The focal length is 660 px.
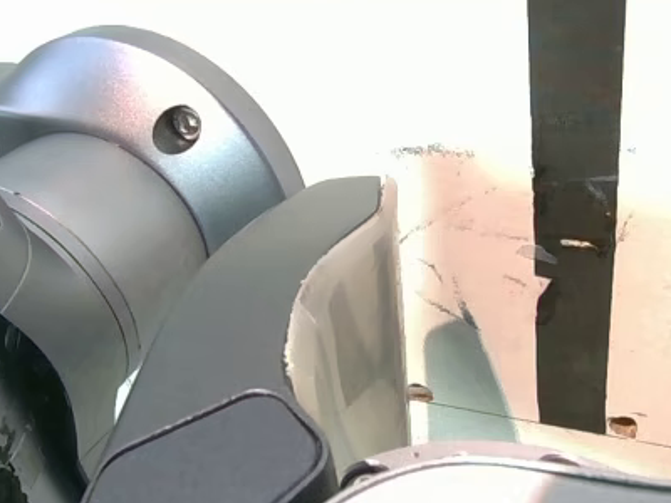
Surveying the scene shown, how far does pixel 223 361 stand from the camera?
8.1 cm

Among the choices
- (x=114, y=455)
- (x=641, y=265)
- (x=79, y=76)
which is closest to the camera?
(x=114, y=455)

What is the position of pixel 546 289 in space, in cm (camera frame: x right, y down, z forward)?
(5.8, 1.0, 17.5)

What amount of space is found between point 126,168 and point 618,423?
0.518 ft

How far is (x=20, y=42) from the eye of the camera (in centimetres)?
20.5

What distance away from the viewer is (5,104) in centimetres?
18.4

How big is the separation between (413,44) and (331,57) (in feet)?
0.073

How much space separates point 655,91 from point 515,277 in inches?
2.45

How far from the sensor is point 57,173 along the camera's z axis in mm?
166

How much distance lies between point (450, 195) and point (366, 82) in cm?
3.6

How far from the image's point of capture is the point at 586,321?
175mm

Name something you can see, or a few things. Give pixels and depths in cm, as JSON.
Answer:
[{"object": "tape strip", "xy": [579, 145], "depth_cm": 14.9}]

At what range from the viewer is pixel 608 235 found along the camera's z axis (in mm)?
158

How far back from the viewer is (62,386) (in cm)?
14.9

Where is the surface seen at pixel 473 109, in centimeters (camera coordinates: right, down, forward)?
(3.4, -3.4, 15.6)

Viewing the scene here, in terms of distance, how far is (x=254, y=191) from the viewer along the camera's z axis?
7.09 inches

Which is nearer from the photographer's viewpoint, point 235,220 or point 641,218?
point 641,218

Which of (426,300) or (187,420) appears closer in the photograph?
(187,420)
